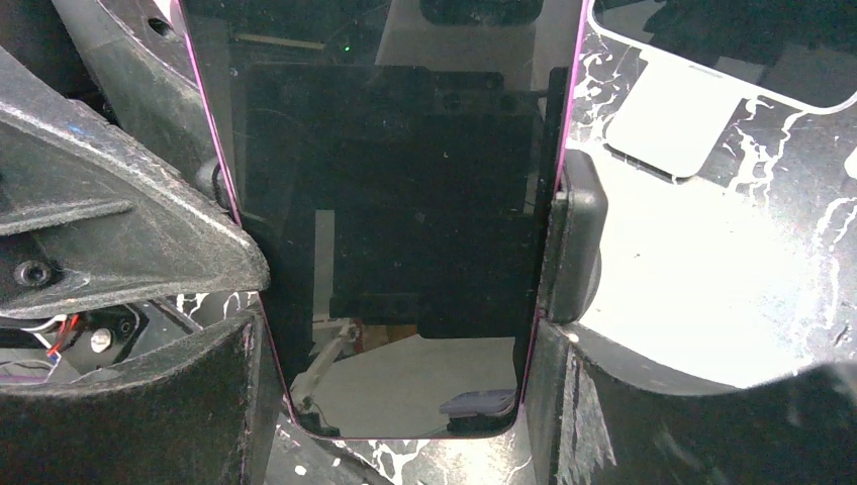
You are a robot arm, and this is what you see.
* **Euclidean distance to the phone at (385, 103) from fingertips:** 78mm.
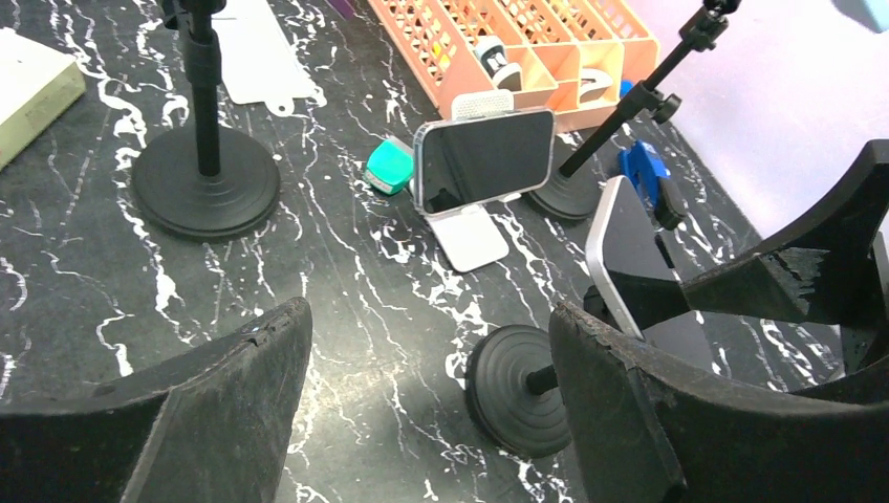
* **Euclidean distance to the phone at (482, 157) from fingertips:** 254mm.
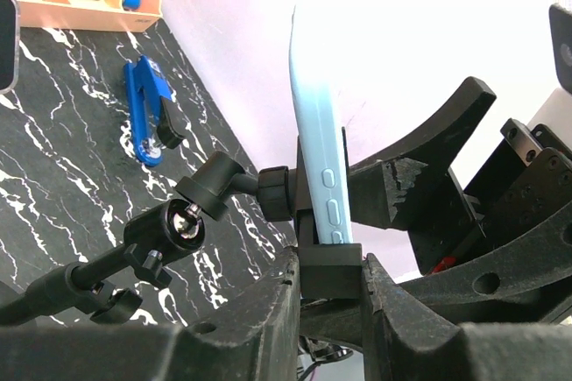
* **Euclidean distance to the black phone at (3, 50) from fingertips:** 307mm.
